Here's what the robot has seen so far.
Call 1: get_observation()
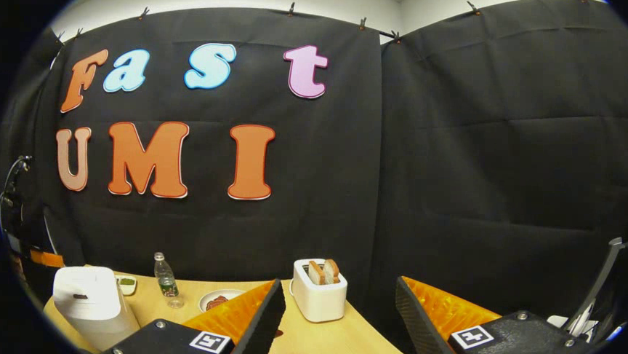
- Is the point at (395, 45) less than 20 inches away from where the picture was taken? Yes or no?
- No.
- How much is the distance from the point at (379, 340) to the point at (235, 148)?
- About 32.1 inches, straight-line.
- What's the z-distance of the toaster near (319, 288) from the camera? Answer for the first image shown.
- Its depth is about 20.9 inches.
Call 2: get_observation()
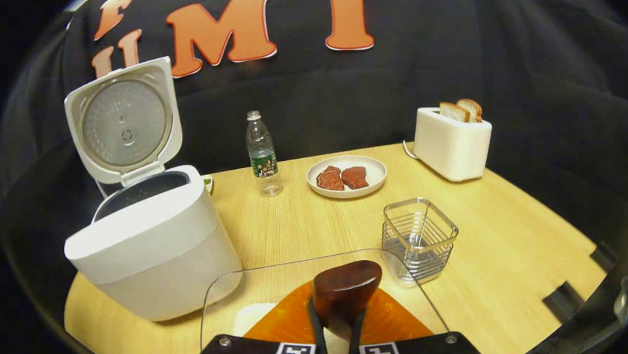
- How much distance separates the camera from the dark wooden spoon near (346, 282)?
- It's roughly 3.7 inches from the lens.
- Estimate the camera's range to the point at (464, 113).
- It's about 16.4 inches away.
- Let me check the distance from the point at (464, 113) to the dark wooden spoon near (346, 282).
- 19.6 inches or so.
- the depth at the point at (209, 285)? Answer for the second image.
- Looks like 9.9 inches.
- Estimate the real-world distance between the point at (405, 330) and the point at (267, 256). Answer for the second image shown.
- ~12.4 inches
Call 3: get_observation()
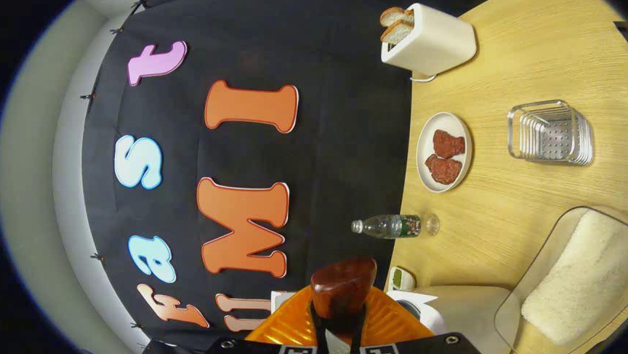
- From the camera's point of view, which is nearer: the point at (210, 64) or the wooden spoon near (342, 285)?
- It's the wooden spoon near (342, 285).
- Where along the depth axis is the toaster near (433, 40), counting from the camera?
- Roughly 12.7 inches.
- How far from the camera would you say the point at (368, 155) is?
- Approximately 28.0 inches.
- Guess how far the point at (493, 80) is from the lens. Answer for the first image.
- I'd estimate 21.7 inches.
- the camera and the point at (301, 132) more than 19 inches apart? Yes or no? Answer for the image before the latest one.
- Yes.
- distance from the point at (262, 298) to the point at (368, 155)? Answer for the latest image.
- Roughly 27.0 inches.
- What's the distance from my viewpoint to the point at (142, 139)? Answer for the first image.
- About 26.5 inches.
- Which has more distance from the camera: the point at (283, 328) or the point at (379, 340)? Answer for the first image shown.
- That's the point at (283, 328).
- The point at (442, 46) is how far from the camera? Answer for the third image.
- 13.1 inches from the camera.
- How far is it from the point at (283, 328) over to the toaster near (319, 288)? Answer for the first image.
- 7.2 inches or so.
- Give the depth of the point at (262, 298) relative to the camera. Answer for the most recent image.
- 29.1 inches, roughly.
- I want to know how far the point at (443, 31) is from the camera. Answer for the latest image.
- Somewhere near 12.1 inches.
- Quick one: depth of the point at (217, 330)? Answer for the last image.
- 29.4 inches, roughly.
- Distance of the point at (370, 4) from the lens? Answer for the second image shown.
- That's 21.1 inches.
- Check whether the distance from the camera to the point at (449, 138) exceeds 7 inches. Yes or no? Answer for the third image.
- Yes.
